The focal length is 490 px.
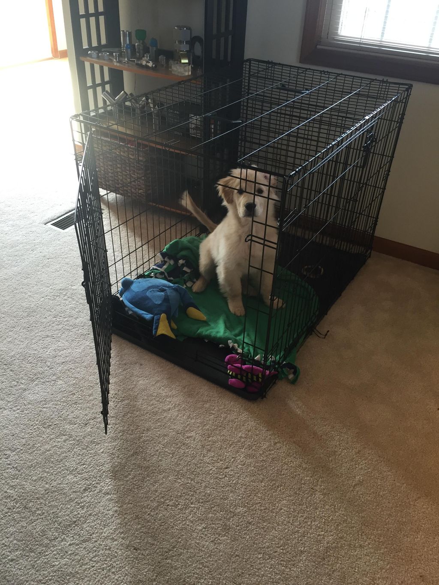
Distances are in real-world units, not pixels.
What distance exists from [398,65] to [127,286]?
1673 millimetres

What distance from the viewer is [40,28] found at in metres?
6.31

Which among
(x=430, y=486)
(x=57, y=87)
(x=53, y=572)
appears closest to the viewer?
(x=53, y=572)

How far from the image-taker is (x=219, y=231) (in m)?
2.17

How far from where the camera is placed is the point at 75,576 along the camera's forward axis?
131cm

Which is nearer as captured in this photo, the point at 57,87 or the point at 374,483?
the point at 374,483

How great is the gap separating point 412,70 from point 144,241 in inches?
63.8

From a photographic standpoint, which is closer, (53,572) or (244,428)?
(53,572)

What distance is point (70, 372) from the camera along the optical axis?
1940mm

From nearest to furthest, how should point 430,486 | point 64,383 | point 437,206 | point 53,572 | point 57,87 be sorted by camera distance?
point 53,572, point 430,486, point 64,383, point 437,206, point 57,87

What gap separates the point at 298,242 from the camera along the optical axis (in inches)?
100

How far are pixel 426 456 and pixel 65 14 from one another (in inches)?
137

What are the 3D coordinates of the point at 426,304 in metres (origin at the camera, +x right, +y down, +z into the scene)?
(1.03, 0.06, 2.43)

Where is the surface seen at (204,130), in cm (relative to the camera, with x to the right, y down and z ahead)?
(-8, -84, 254)

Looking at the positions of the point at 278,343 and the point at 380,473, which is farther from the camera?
the point at 278,343

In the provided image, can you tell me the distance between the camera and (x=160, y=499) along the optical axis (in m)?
1.50

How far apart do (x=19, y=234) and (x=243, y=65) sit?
158cm

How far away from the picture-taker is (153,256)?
2.65 m

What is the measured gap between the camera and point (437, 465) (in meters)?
1.66

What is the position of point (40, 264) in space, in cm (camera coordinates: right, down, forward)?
(-94, -15, 257)

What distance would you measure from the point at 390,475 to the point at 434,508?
153 mm

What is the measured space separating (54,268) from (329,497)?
5.72 feet

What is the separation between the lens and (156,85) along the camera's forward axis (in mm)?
3201
